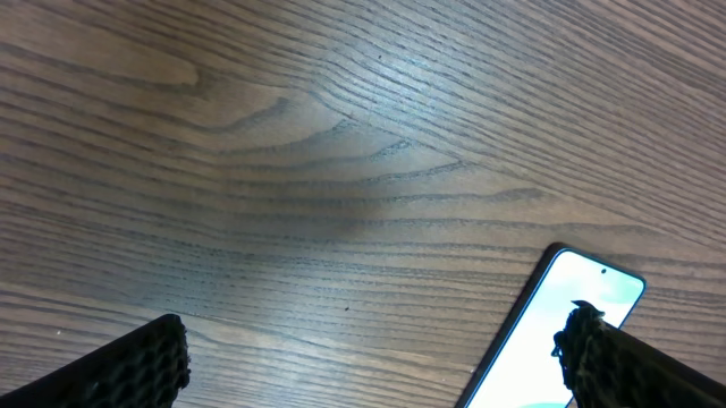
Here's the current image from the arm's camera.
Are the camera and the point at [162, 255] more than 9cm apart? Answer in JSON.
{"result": true}
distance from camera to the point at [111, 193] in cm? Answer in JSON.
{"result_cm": 17.1}
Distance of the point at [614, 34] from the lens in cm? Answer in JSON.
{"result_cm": 19.0}
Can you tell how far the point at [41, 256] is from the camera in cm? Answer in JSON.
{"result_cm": 17.3}
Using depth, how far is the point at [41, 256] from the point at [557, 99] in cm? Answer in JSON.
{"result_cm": 27.0}
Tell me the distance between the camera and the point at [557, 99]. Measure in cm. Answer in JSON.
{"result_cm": 19.5}
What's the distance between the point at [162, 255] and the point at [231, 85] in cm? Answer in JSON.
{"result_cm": 9.1}
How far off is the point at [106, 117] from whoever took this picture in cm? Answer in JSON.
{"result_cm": 16.1}
